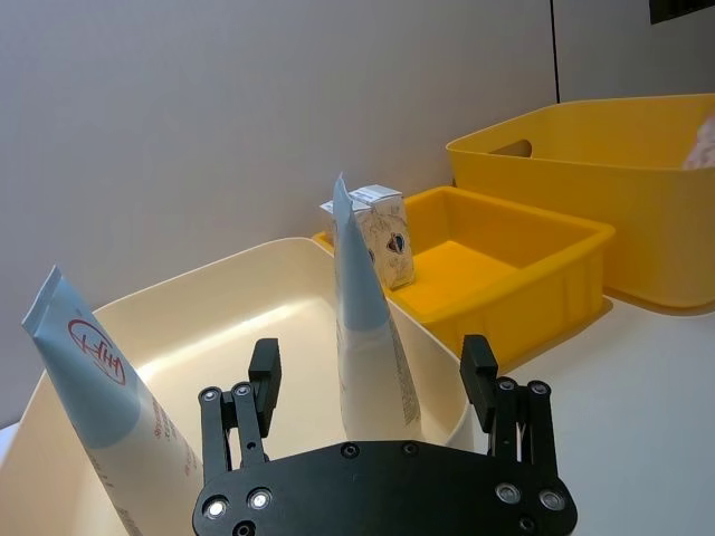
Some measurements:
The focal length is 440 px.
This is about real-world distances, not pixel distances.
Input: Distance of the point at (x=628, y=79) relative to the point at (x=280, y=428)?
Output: A straight line from the point at (x=280, y=428) to the point at (x=628, y=79) would be 64.0 centimetres long.
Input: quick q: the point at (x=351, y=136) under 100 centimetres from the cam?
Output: Yes
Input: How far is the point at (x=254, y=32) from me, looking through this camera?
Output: The point at (x=254, y=32) is at a depth of 41.2 centimetres.
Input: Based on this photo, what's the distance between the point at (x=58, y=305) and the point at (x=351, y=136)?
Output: The 3D distance between the point at (x=58, y=305) and the point at (x=351, y=136) comes to 35.1 centimetres.
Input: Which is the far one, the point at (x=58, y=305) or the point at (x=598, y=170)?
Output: Between the point at (x=58, y=305) and the point at (x=598, y=170), the one lying at greater depth is the point at (x=598, y=170).
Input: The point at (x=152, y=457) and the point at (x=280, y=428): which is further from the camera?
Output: Depth comparison of the point at (x=152, y=457) and the point at (x=280, y=428): the farther is the point at (x=280, y=428).
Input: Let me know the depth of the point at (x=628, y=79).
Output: Along the camera's viewing axis, the point at (x=628, y=79) is 60.4 centimetres out.
